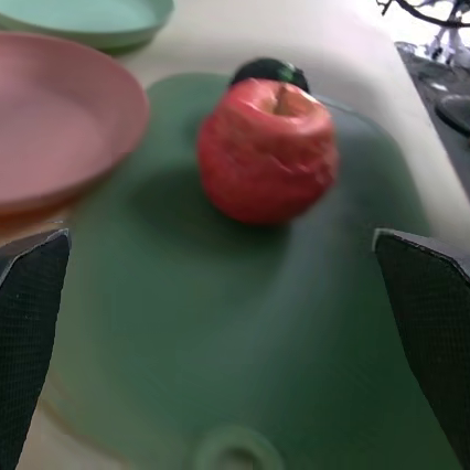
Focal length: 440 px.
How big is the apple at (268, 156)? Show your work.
Real size ~ 7.8 cm
Edges: (268, 79), (268, 223)
Apparent size = 223 - 79 = 144 px
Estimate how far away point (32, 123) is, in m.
0.285
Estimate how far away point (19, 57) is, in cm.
32.7
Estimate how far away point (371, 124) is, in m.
0.363
